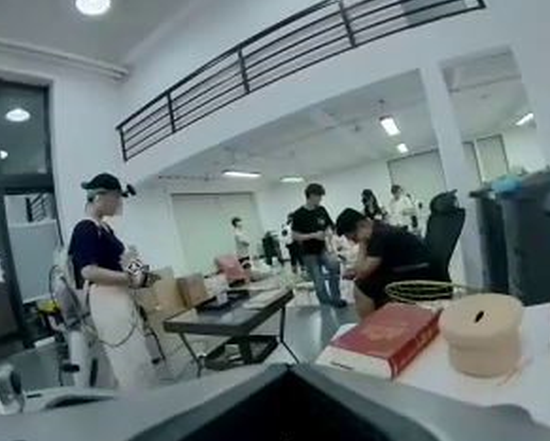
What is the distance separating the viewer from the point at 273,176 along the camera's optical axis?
20.321 ft

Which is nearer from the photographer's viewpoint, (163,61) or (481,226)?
(481,226)

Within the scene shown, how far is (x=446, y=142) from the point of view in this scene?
2.512 metres

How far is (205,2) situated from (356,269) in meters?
5.015

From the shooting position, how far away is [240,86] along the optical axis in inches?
151.77

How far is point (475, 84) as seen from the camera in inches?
125.53

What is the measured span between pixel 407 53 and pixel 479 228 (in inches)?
76.38

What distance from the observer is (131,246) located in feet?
17.172

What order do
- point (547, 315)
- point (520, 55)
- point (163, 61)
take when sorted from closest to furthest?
1. point (547, 315)
2. point (520, 55)
3. point (163, 61)

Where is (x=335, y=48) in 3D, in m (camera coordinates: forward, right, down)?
(3.157, 0.729, -2.126)

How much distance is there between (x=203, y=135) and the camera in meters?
4.126

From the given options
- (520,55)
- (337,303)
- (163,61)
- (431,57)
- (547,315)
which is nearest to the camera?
(547,315)

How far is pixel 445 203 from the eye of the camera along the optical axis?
75.07 inches

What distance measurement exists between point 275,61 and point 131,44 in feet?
11.195

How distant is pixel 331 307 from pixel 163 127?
3.968 metres

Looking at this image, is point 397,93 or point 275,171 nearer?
point 397,93

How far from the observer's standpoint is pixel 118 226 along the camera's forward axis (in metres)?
5.088

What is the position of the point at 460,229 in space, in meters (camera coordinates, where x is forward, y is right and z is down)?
(1.672, 1.225, 0.058)

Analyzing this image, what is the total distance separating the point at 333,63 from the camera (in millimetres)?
3049

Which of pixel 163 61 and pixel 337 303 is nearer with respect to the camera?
pixel 337 303

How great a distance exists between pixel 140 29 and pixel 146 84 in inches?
41.96

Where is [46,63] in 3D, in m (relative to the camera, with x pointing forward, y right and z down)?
(4.174, -4.323, -2.964)

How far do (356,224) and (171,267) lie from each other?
191.58 inches
